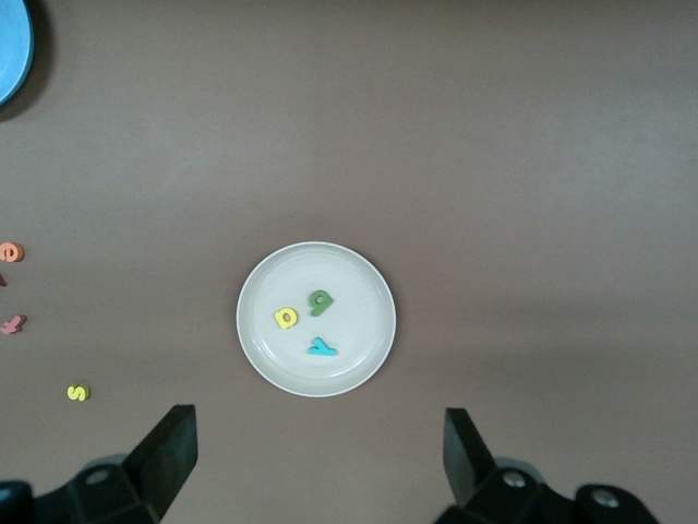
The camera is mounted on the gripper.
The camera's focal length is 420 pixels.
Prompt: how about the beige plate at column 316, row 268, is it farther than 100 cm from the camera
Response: No.

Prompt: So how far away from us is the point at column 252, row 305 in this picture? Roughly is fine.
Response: It's about 54 cm away.

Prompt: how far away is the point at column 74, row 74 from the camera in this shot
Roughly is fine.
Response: I'd say 52 cm.

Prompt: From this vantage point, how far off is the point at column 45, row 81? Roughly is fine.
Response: That's 52 cm.

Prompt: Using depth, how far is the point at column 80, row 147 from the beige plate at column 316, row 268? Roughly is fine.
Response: I get 34 cm.

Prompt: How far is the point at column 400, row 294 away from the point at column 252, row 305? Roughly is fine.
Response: roughly 19 cm

